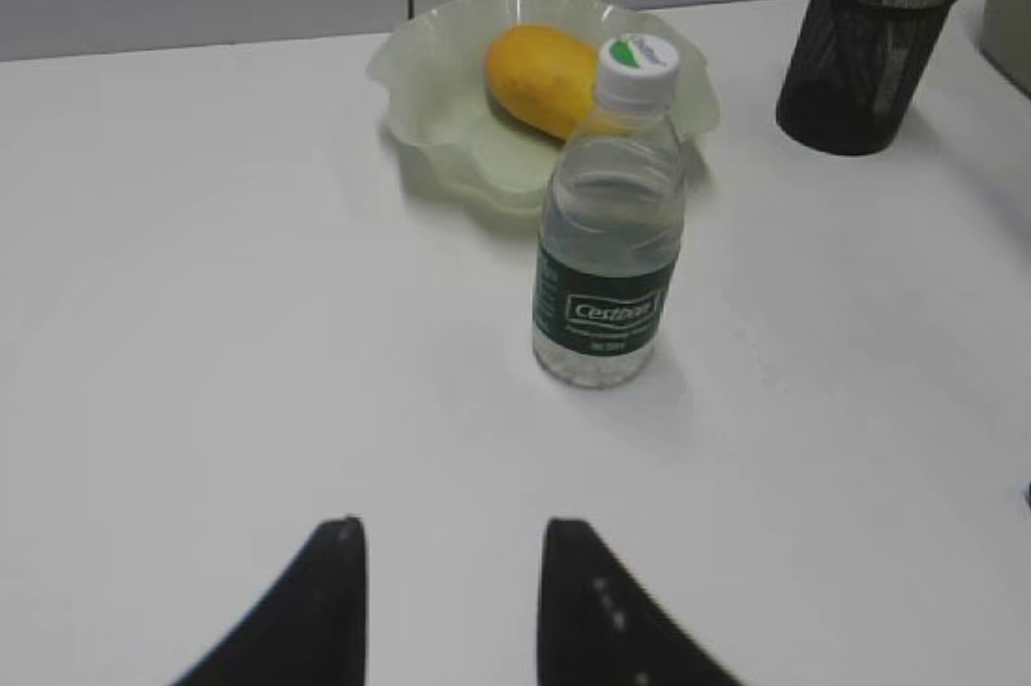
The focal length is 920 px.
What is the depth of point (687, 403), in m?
0.448
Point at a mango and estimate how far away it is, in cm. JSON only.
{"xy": [538, 81], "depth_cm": 56.5}
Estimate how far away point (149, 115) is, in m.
0.612
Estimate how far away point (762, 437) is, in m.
0.435
